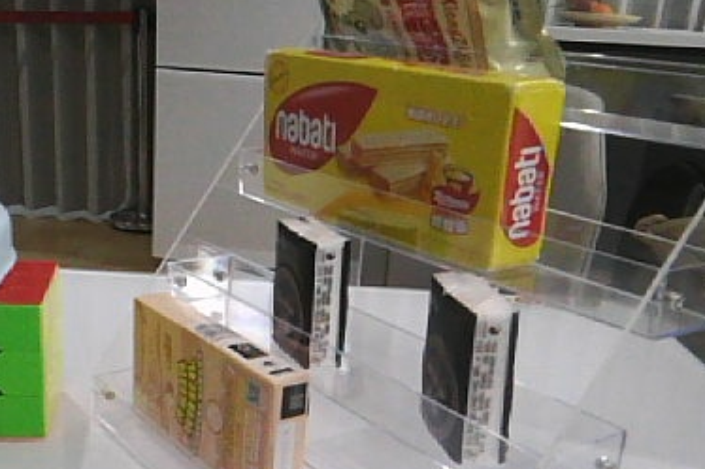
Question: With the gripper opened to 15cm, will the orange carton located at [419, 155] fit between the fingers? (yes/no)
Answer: Yes.

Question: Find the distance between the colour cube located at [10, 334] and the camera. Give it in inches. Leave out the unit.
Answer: 21.8

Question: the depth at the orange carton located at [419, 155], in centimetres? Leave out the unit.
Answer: 48.4

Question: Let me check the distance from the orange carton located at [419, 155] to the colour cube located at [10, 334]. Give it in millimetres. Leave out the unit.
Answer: 257

